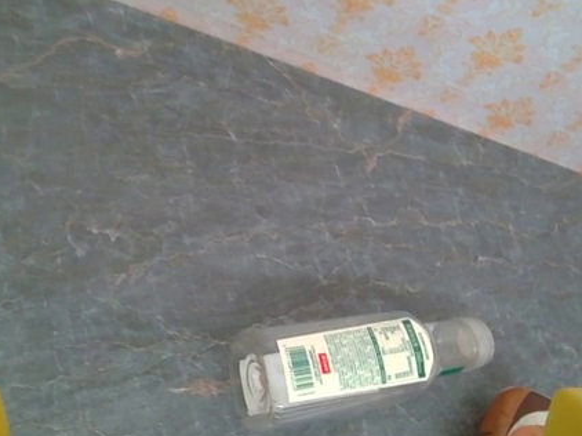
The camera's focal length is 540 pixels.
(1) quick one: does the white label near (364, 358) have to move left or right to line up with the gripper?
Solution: left
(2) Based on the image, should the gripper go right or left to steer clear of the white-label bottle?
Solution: left
